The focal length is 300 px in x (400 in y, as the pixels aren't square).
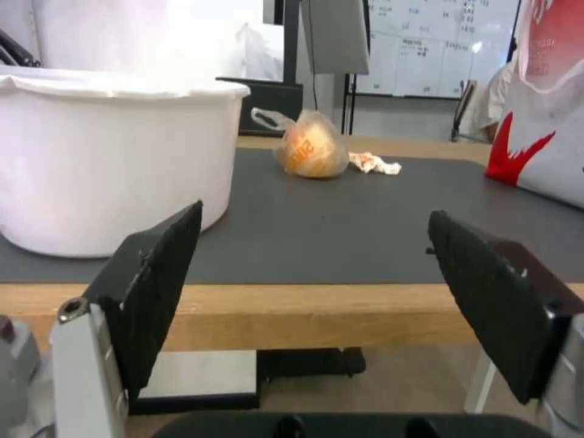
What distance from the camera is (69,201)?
17.7cm

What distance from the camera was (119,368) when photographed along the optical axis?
79 millimetres

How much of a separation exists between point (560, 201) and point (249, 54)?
618mm

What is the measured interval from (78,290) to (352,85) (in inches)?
103.55

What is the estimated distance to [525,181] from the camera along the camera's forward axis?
446 mm

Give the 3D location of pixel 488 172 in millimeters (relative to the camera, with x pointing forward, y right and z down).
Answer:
(513, 345, -64)

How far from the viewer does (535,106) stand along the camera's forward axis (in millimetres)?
399

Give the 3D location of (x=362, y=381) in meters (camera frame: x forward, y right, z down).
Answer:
(1.236, 0.296, 0.503)

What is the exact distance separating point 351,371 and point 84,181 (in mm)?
1268

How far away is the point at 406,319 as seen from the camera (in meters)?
0.197

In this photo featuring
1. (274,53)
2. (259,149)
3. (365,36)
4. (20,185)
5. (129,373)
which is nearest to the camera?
(129,373)

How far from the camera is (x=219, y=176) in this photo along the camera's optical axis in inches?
9.43

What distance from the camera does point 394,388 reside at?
1.224m

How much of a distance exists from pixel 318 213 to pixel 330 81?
267.2cm

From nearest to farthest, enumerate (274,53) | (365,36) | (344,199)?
(344,199)
(274,53)
(365,36)

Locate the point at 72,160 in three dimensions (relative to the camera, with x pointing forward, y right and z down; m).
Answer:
(0.168, -0.126, -0.026)

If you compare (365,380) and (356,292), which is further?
(365,380)

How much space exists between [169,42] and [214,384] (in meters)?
0.868

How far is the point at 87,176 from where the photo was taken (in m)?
0.172

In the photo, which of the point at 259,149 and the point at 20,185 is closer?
the point at 20,185

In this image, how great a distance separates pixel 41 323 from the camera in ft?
0.515

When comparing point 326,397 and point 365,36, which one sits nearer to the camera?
point 326,397

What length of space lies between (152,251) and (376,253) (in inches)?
7.78
